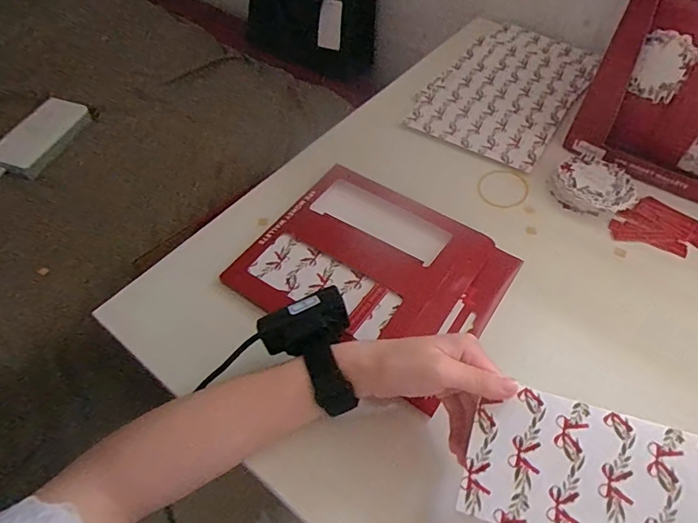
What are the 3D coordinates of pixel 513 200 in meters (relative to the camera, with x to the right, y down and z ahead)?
(0.186, -0.069, 0.517)

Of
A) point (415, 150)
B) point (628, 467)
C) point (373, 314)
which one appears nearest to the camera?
point (628, 467)

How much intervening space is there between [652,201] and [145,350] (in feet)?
1.835

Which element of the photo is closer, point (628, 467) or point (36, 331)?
point (628, 467)

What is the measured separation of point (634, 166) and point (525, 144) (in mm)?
123

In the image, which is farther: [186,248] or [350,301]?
[186,248]

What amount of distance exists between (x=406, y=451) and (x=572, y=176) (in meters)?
0.348

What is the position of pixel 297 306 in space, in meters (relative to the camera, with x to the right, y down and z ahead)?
(-0.040, 0.035, 0.352)

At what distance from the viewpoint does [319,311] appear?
0.350 meters

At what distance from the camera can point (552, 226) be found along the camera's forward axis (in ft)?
1.615

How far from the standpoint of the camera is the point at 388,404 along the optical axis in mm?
372

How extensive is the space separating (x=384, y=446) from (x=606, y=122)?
0.431m

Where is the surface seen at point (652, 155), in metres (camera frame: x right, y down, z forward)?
(0.347, -0.121, 0.522)

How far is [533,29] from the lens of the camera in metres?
0.736

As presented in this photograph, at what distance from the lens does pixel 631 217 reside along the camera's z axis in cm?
49.8

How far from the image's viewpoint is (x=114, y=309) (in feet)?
1.428

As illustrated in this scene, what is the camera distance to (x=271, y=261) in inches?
17.85

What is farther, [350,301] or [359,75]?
[359,75]

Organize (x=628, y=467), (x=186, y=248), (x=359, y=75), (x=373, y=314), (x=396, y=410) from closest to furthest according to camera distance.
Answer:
(x=628, y=467) → (x=396, y=410) → (x=373, y=314) → (x=186, y=248) → (x=359, y=75)

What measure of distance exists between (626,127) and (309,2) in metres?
0.652

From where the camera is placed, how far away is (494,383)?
300 millimetres

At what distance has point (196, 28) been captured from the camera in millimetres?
1221

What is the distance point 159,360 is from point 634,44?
556 mm
